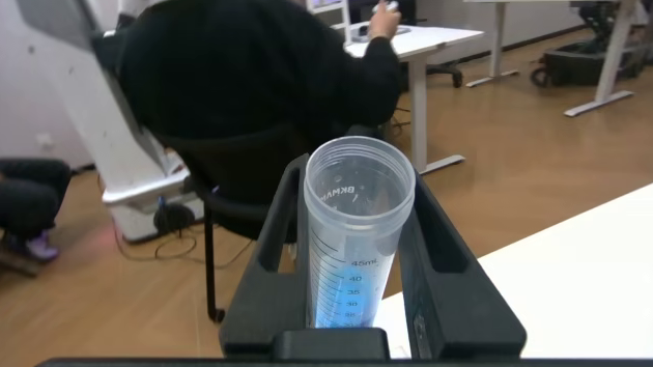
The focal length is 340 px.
What distance is there between the surface at column 186, row 72 and the surface at column 519, row 253 (metres)? A rough figure will do.
0.7
Tell me if the surface at column 109, row 266 is beyond 1 metre from the camera. Write 1 for yes and 0 for no.
1
Please compute the straight-line distance between the surface at column 109, row 266 and the surface at column 146, row 349. Measure in metres. A rough figure will do.
0.6
What is the distance between the camera and the surface at column 520, row 142 (metres)? A rough figure will do.
2.0
camera to the surface at column 465, row 85 longer than camera to the surface at column 519, row 253? Write 1 for yes and 0 for no.
1
Could you estimate how far the surface at column 186, row 72 is from the camera (metres)? A rough figure will do.
0.7
What's the range from the camera to the surface at column 441, row 84 (metres)? A rough figure will do.
3.1
